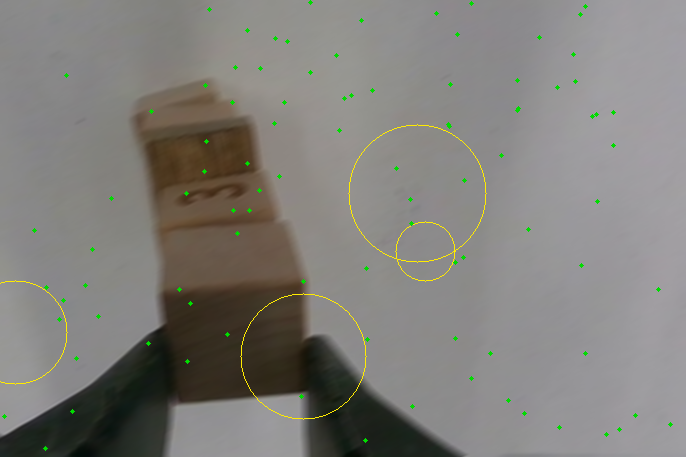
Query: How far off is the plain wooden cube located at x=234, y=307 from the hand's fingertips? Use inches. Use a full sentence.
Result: The plain wooden cube located at x=234, y=307 is located 0.6 in from the end effector's fingertips.
